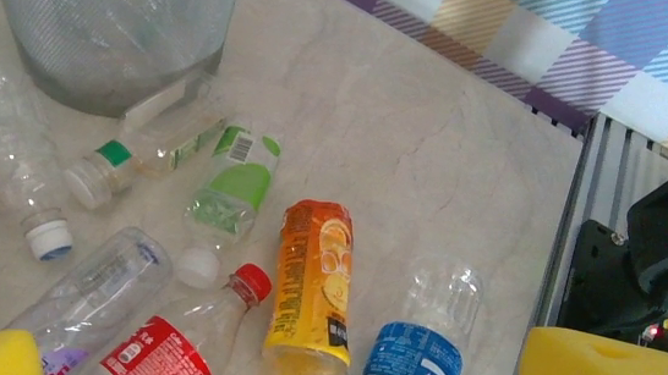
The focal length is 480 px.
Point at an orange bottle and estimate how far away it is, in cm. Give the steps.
Pixel: (307, 307)
Edge pixels: (268, 330), (346, 336)
Size in the image = √((346 − 268)² + (336 − 330)²) = 78 px
Actual size ≈ 5.5 cm
Depth = focal length × actual size ÷ size in the image = 480 × 5.5 ÷ 78 = 33.8 cm
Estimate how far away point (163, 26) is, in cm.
40.9
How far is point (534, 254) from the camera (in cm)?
48.8
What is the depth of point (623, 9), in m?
0.57
